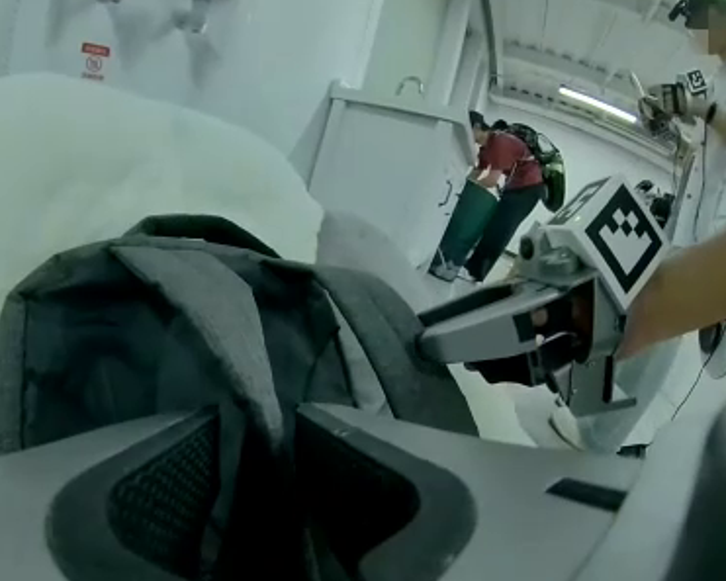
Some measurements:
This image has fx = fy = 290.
[INFO] sensor-to-point (x=431, y=10) distance: 181.2 cm
[INFO] depth at point (x=227, y=65): 58.4 cm
[INFO] depth at point (x=468, y=208): 208.7 cm
[INFO] point (x=451, y=259) depth (from camera): 224.3 cm
